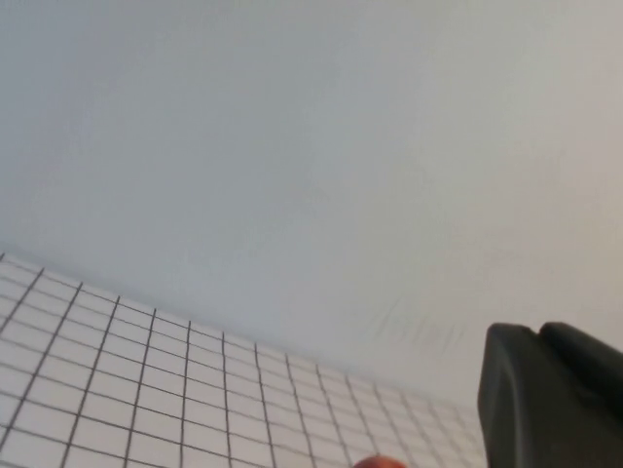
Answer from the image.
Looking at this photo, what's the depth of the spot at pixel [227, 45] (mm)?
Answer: About 688 mm.
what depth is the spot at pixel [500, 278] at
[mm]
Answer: About 878 mm.
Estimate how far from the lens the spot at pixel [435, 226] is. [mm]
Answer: About 825 mm.
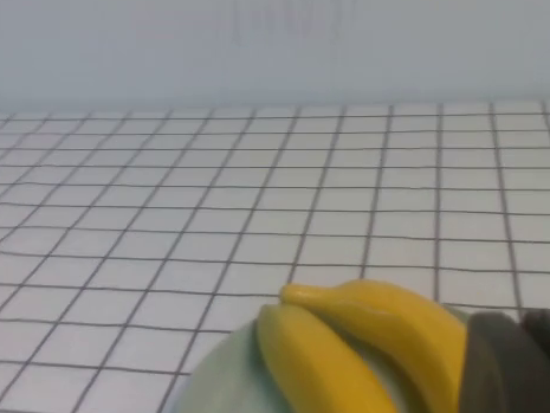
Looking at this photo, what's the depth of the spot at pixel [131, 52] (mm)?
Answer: About 838 mm.
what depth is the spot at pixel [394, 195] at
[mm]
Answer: About 614 mm.
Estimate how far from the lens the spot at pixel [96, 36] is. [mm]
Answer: About 837 mm.
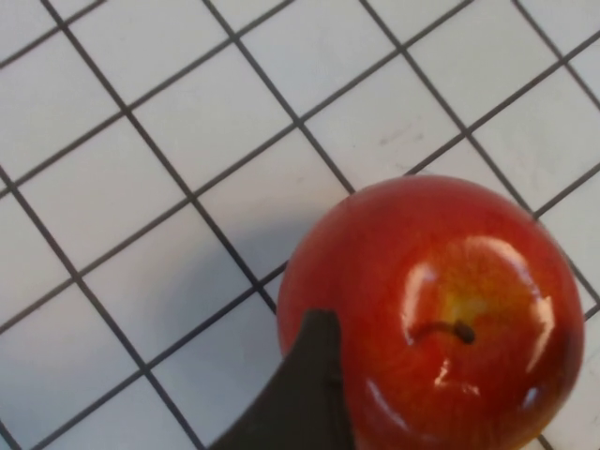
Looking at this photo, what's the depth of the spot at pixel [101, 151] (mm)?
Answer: About 206 mm.
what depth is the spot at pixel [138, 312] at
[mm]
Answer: About 200 mm.
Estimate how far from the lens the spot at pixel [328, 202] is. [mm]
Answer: About 206 mm.
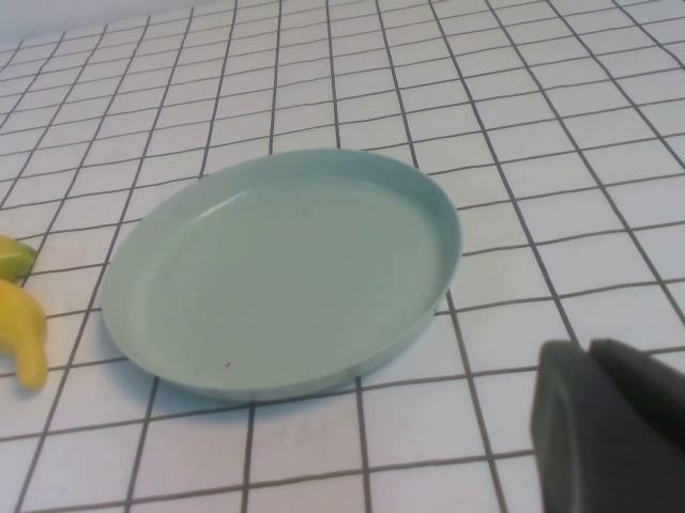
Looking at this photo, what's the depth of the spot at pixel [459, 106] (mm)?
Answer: About 493 mm.
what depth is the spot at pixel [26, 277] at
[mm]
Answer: About 411 mm.
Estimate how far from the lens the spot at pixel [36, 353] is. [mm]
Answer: About 338 mm.
